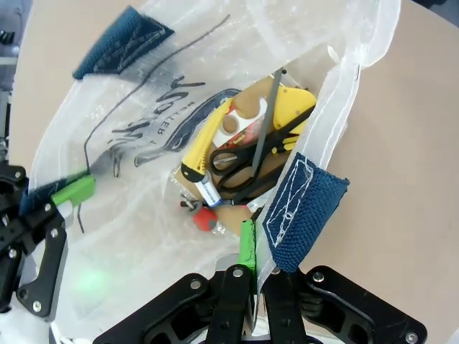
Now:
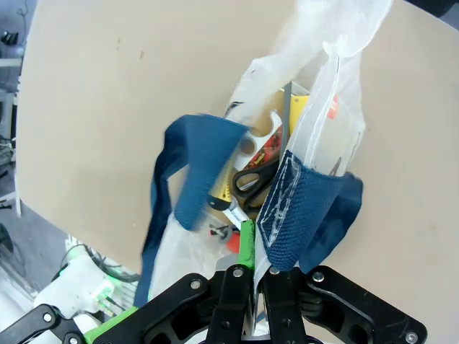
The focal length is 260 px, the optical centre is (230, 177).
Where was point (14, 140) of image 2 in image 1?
[7, 138]
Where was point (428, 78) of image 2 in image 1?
[407, 59]
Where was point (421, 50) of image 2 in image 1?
[399, 32]
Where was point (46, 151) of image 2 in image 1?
[38, 138]
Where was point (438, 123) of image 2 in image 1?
[419, 102]
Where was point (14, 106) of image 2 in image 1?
[9, 104]
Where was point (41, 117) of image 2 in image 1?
[34, 106]
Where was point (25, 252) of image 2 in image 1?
hidden
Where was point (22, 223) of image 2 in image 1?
hidden
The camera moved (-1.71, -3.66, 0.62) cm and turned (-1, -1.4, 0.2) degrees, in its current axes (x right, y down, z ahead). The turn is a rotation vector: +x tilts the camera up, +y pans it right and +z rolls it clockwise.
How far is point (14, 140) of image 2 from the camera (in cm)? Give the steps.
Same point in image 1: (7, 138)
Lens distortion: too large to triangulate
Estimated depth ≈ 171.3 cm
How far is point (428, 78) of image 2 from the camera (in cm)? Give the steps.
Same point in image 1: (407, 59)
Lens distortion: too large to triangulate
Estimated depth ≈ 26.8 cm
